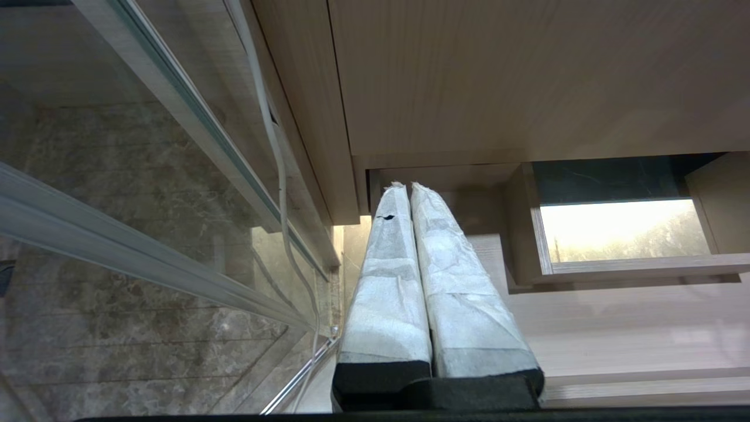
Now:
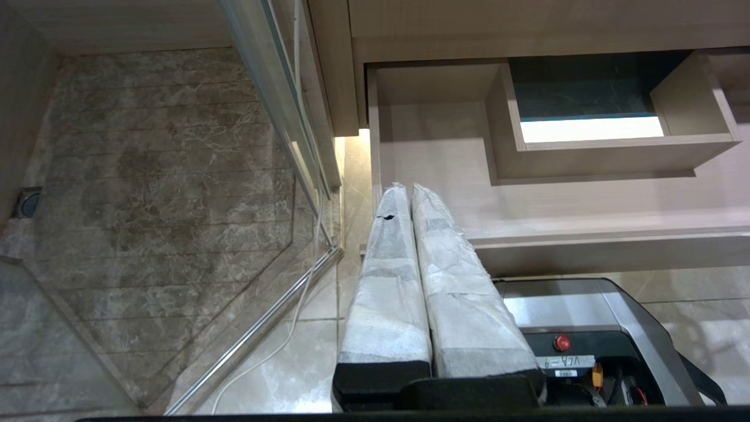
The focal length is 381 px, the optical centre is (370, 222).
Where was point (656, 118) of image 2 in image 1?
[691, 201]
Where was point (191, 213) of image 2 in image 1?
[178, 294]
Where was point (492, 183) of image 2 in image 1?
[510, 289]
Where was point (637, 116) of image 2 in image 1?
[670, 200]
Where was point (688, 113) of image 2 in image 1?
[734, 214]
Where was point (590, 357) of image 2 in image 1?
out of view
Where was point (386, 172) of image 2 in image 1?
hidden
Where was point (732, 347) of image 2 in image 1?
out of view
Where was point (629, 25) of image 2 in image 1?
[676, 139]
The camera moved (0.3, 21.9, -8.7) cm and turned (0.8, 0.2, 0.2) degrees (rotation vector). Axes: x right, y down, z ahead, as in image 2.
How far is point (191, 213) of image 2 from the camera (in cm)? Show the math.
Same point in image 1: (178, 294)
Lens distortion: small
Corrected for the turn = (178, 294) rotated by (-0.8, -0.2, -0.2) degrees = (176, 300)
Parallax in y = 300 - 213 = 87 px
Pixels from centre = 300 - 222 = 78 px
Depth = (focal length * move down - pixels from centre * move ahead) / parallax = (381 * 21.9 - 78 * (-8.7)) / 87 = (8343.9 - (-678.6)) / 87 = 9022.5 / 87 = 103.7 cm
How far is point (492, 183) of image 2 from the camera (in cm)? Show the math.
Same point in image 1: (510, 289)
Lens distortion: small
Corrected for the turn = (510, 289) rotated by (-0.8, -0.2, -0.2) degrees = (509, 294)
Parallax in y = 294 - 183 = 111 px
Pixels from centre = 294 - 222 = 72 px
Depth = (focal length * move down - pixels from centre * move ahead) / parallax = (381 * 21.9 - 72 * (-8.7)) / 111 = (8343.9 - (-626.4)) / 111 = 8970.3 / 111 = 80.8 cm
